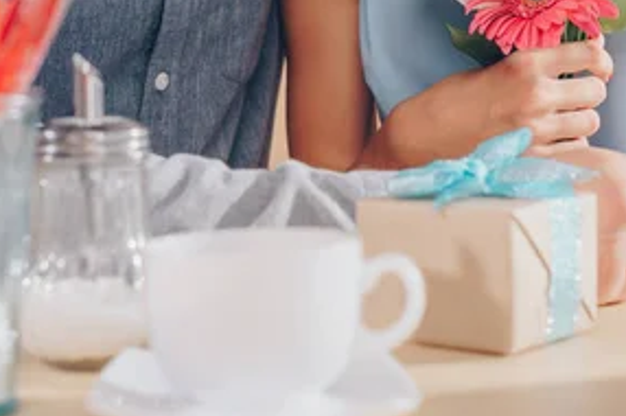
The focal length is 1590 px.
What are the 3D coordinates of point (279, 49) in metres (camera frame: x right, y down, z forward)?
(-0.04, -0.18, 1.81)

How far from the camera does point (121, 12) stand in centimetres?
159

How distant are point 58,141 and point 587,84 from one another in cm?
61

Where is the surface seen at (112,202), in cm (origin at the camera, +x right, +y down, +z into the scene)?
(-11, 0, 89)

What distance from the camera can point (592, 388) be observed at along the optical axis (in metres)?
0.85

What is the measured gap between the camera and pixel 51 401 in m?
0.84

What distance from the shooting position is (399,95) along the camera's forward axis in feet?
5.54

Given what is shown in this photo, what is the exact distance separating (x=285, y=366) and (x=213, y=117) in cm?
96

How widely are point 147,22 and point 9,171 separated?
2.86 feet

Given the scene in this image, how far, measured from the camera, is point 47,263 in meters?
0.91

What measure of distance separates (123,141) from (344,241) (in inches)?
6.3

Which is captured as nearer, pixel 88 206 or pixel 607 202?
pixel 88 206

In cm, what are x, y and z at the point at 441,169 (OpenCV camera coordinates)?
(8, -2, 93)

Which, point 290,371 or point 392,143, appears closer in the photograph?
point 290,371

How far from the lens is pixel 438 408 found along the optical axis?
0.81 metres

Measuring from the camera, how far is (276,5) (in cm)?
180

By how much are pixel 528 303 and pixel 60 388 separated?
268mm

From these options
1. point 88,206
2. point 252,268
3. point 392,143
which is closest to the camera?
point 252,268

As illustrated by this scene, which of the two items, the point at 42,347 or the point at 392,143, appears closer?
the point at 42,347

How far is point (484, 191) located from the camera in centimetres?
93

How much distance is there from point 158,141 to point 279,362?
0.93 meters

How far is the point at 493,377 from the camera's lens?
872 mm

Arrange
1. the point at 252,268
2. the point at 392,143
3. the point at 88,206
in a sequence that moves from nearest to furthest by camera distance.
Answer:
1. the point at 252,268
2. the point at 88,206
3. the point at 392,143
